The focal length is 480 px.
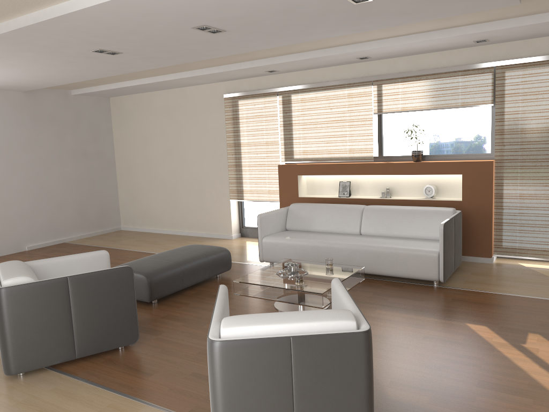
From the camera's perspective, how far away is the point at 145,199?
8.75 m

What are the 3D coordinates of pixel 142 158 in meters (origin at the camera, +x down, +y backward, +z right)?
(-0.86, -8.65, -2.40)

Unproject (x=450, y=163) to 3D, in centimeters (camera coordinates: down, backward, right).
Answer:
(-50, -570, 210)

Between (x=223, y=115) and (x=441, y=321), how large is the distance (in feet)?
15.9

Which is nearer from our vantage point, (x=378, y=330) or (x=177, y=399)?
(x=177, y=399)

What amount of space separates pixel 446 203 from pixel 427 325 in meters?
2.34

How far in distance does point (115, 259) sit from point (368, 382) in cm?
529

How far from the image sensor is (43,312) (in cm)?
326

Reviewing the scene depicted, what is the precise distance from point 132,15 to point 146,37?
71cm

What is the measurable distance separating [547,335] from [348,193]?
133 inches

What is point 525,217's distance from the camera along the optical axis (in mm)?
5414

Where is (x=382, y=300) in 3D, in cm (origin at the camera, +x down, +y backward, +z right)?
(89, -448, 102)

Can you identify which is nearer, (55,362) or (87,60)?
(55,362)

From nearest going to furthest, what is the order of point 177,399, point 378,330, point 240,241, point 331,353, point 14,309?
point 331,353, point 177,399, point 14,309, point 378,330, point 240,241

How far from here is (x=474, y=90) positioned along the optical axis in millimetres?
5520

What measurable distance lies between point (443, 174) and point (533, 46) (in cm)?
166

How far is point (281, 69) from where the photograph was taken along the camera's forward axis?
6.48 m

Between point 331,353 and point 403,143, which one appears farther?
point 403,143

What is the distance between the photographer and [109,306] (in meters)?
3.50

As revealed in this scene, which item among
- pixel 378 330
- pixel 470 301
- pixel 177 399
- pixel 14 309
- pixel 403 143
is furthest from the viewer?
pixel 403 143

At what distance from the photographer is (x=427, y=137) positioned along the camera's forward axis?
6.14 metres

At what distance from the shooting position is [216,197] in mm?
7838

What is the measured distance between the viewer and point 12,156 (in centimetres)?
739
